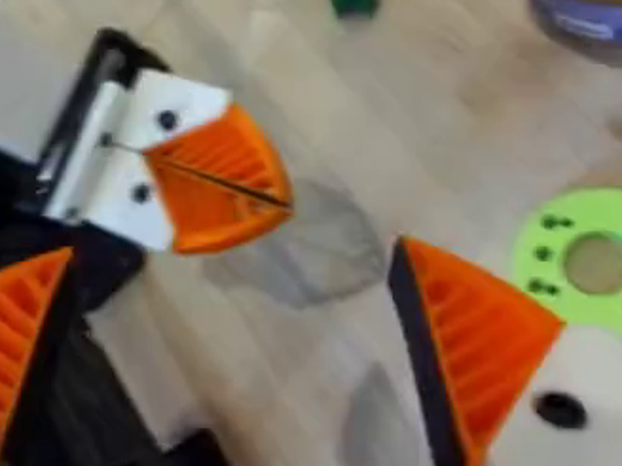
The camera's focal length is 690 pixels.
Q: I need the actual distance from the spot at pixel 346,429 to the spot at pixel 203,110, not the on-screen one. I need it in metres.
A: 0.239 m.
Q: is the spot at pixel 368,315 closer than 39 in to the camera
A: Yes.
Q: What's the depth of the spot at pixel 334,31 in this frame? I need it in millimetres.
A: 517 mm.
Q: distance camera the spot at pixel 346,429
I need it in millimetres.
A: 457 mm.
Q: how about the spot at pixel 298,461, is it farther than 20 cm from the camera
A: Yes.
